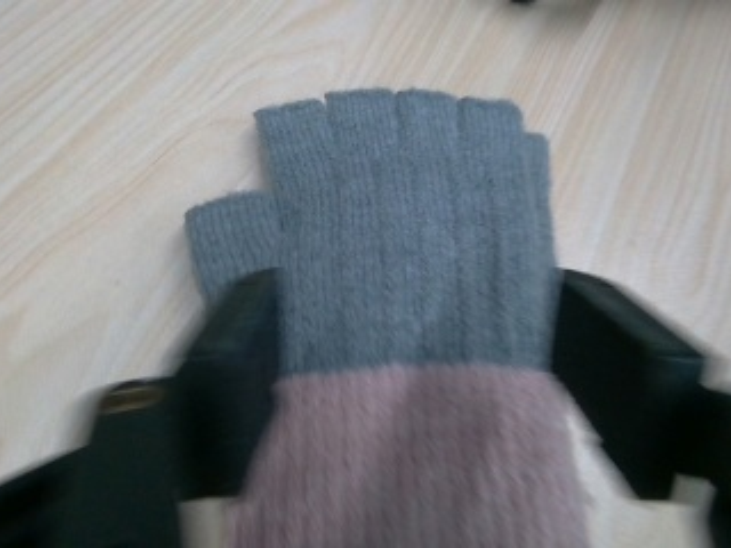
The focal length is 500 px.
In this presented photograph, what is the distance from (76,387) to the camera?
144 mm

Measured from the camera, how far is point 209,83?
0.194 metres

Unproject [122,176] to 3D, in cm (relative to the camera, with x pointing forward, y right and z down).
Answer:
(17.3, -8.4, -3.4)

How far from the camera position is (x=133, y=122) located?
0.183 m

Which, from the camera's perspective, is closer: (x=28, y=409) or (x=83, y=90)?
(x=28, y=409)

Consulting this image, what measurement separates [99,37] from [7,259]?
0.322ft

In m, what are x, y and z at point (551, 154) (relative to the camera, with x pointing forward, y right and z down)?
(0.194, 0.074, -0.047)

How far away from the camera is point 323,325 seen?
14.3 centimetres

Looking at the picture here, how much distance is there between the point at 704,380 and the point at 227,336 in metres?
0.069

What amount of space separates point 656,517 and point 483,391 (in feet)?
0.234

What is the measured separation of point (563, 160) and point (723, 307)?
0.256 ft

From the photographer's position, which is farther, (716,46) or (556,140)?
(716,46)

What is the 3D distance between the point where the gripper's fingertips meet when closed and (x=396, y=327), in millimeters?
30

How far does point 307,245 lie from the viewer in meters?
0.156

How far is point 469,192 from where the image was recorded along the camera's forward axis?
0.546ft

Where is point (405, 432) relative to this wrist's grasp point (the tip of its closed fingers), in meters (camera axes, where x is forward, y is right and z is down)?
(0.012, -0.002, 0.033)

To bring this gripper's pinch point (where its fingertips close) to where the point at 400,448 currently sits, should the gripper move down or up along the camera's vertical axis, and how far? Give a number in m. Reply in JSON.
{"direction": "down", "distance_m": 0.036}

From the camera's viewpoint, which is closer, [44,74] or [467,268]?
[467,268]

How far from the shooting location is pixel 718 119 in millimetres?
209

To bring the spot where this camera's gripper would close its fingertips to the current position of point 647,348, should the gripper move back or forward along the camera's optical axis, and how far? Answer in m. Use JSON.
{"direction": "back", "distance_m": 0.044}

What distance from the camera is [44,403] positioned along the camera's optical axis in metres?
0.142

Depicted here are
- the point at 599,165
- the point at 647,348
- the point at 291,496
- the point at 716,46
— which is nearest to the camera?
the point at 647,348

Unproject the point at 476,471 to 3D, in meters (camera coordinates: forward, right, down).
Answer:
(0.114, 0.026, 0.046)

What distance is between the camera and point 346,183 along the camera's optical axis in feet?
0.547

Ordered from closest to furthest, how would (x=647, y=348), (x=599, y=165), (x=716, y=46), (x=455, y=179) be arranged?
1. (x=647, y=348)
2. (x=455, y=179)
3. (x=599, y=165)
4. (x=716, y=46)

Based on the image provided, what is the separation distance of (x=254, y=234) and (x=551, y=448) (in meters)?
0.105
